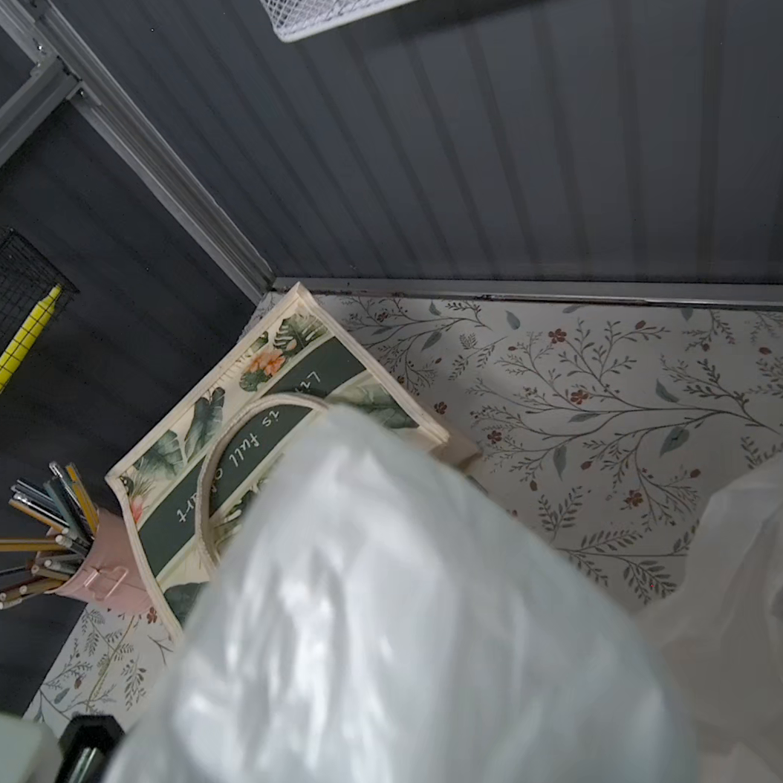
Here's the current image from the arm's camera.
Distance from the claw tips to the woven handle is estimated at 41.8cm.
